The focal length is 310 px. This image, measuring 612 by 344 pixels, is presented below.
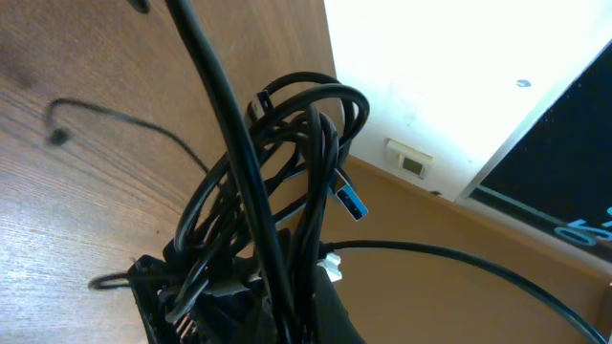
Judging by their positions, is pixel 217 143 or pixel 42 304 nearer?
pixel 42 304

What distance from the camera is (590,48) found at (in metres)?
0.36

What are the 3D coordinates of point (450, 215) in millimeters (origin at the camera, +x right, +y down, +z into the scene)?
(438, 130, 940)

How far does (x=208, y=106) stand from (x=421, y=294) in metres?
0.78

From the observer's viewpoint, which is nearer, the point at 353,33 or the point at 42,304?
the point at 42,304

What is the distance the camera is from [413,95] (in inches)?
23.85

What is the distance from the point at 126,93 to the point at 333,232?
774 mm

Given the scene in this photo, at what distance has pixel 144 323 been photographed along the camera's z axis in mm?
162

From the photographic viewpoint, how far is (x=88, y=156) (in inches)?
11.89

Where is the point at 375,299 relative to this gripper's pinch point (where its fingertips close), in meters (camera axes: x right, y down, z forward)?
(0.198, 0.332, 0.796)

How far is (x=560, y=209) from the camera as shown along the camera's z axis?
73.7 cm

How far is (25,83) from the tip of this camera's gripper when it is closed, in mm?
274

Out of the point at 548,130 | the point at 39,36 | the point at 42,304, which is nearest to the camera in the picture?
the point at 39,36

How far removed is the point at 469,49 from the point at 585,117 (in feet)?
0.74

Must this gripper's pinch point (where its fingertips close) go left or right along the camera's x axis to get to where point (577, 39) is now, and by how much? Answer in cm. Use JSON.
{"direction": "right", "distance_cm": 31.4}

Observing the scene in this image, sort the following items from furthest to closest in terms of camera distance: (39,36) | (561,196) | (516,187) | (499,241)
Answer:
1. (499,241)
2. (516,187)
3. (561,196)
4. (39,36)

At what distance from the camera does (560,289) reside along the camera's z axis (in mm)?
813

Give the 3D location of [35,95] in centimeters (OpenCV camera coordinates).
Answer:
(-21.4, -6.1, 24.3)

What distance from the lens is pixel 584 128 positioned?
0.50 metres

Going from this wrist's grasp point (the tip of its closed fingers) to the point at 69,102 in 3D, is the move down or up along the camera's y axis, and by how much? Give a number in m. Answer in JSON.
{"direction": "up", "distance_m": 0.094}

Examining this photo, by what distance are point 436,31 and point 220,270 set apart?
456 millimetres

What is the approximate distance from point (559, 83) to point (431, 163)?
0.40m

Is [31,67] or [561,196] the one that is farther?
[561,196]

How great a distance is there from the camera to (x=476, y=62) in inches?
18.06

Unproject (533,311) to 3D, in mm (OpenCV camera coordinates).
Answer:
(596, 368, 809)

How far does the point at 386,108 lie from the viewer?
0.70 meters
